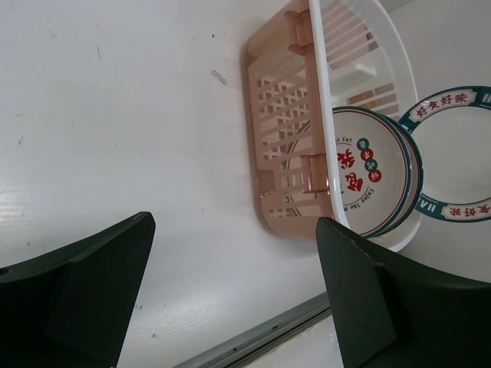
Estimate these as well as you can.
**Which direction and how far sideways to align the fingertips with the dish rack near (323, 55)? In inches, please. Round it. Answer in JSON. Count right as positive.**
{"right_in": 4}

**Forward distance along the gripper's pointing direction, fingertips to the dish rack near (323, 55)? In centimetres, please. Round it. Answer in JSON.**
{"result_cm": 26}

